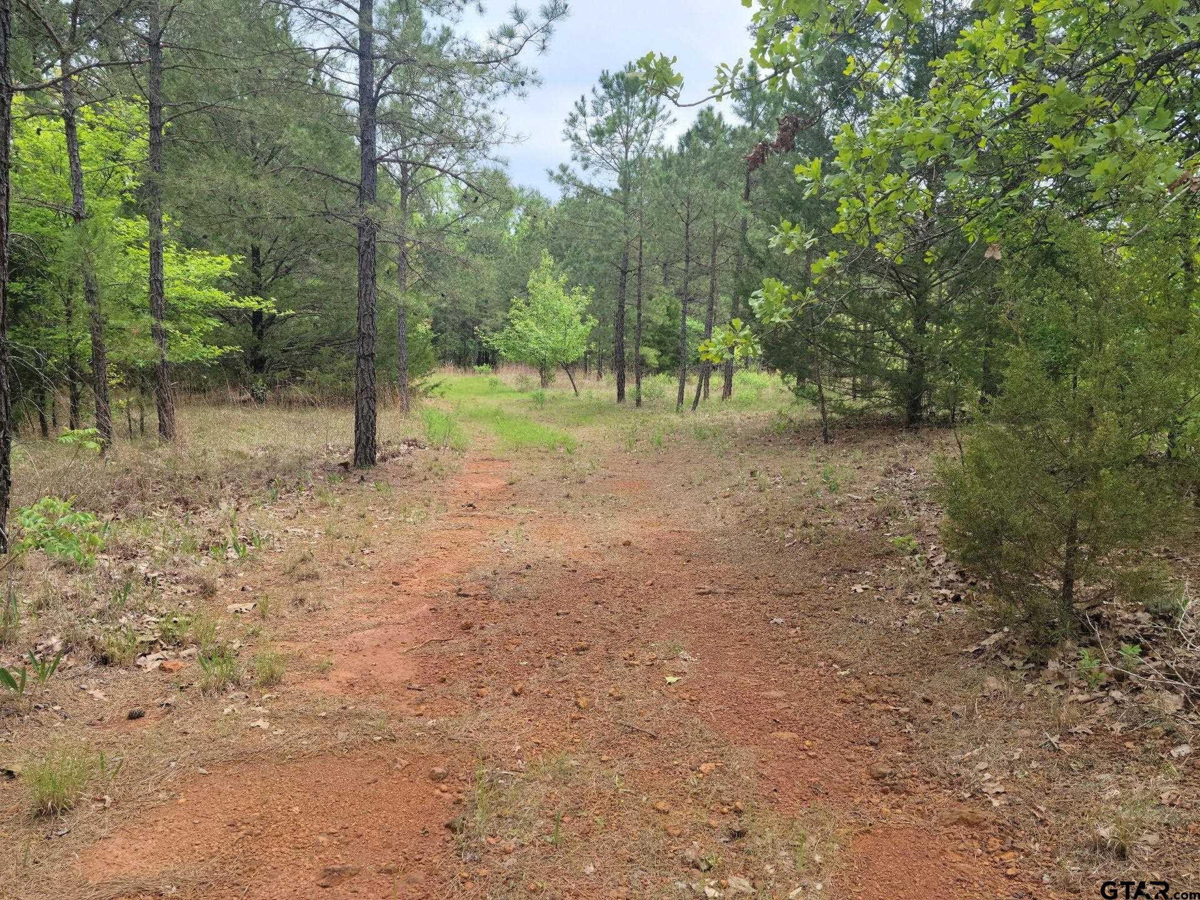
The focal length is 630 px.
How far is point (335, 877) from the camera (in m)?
2.627
